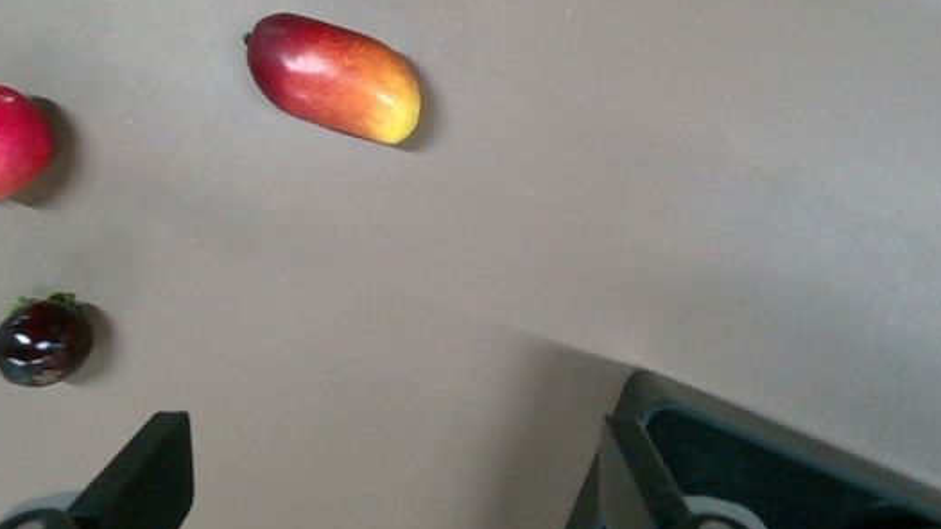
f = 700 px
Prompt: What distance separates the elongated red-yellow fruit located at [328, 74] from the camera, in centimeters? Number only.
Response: 42.5

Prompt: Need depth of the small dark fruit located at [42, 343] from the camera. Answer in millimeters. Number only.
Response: 463

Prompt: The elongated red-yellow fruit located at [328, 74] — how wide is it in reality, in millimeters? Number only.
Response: 59

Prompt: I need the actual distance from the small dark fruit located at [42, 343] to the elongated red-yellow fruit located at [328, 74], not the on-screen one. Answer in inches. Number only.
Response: 10.5

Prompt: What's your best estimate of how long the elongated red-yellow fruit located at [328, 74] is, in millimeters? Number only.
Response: 114

